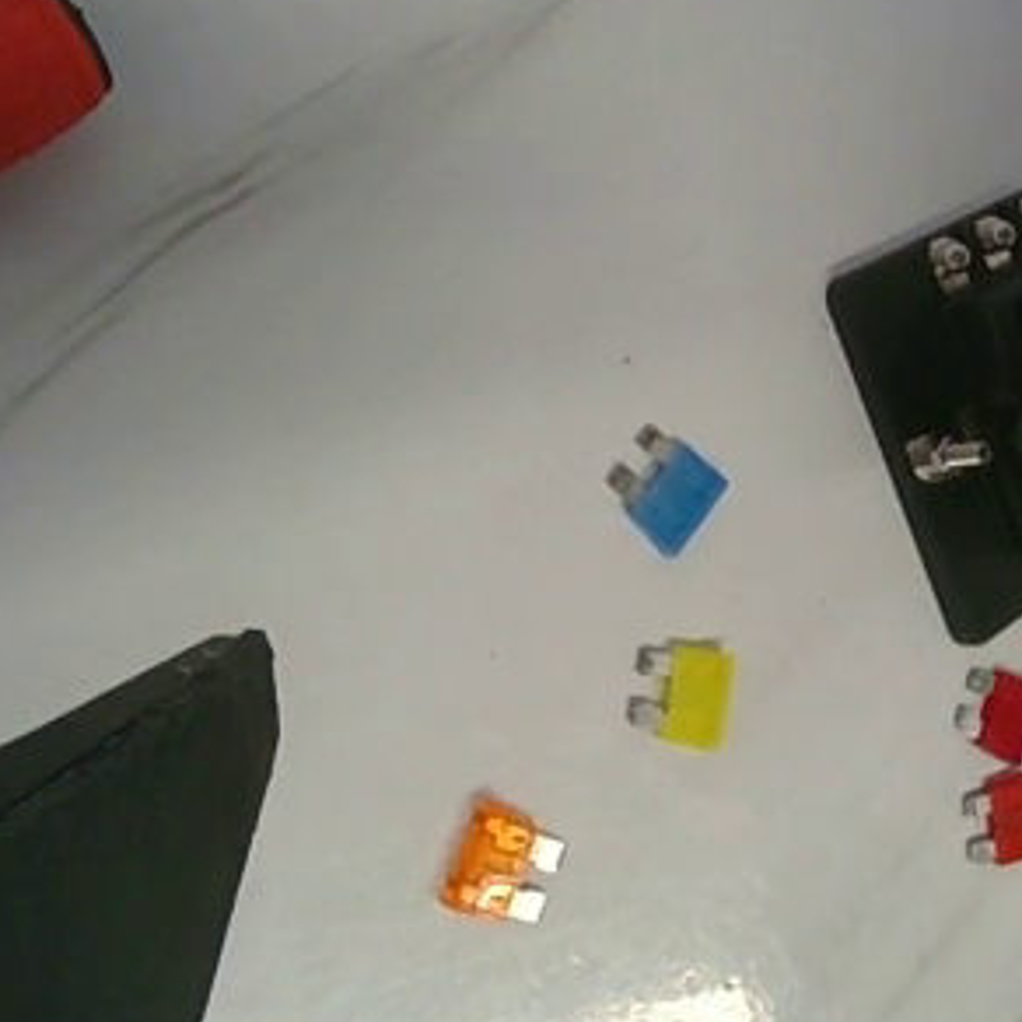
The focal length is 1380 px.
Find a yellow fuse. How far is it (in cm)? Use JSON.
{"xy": [694, 673], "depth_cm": 26.2}
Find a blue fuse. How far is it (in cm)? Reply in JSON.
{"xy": [677, 488], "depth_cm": 26.2}
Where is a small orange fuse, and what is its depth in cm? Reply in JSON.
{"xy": [505, 848], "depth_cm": 24.0}
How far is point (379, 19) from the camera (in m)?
0.236
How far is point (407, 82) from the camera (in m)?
0.238
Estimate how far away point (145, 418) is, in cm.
21.3
